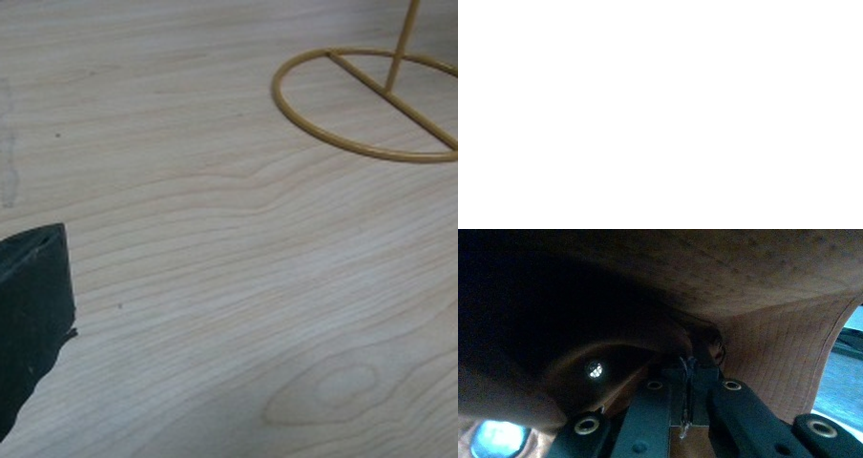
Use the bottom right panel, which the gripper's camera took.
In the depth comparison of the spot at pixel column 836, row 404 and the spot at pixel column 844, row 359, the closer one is the spot at pixel column 836, row 404.
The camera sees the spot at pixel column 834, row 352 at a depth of five feet.
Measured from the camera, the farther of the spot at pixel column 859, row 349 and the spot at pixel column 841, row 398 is the spot at pixel column 859, row 349.
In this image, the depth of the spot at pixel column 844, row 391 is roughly four feet.
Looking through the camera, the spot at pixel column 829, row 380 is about four feet away.
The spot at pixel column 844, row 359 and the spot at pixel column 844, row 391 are one foot apart.
